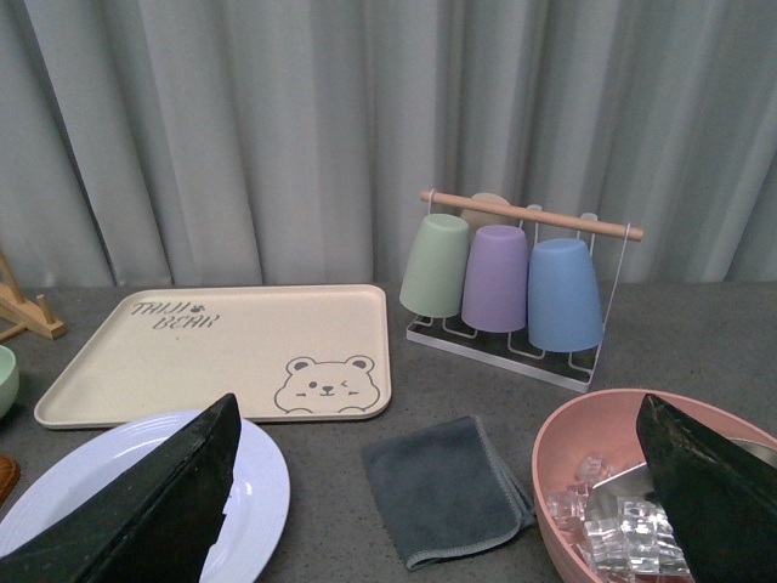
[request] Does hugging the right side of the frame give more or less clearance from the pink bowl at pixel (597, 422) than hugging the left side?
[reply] less
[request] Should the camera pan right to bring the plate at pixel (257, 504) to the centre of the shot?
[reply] no
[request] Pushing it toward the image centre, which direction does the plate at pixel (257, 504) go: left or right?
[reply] right
